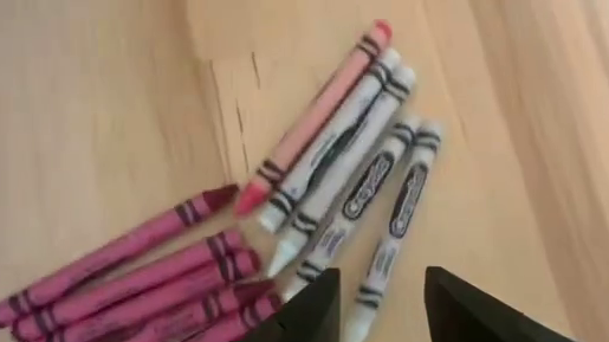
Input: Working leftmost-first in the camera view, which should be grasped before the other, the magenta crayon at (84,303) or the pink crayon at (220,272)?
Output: the magenta crayon
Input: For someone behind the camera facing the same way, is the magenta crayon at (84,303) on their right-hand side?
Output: no
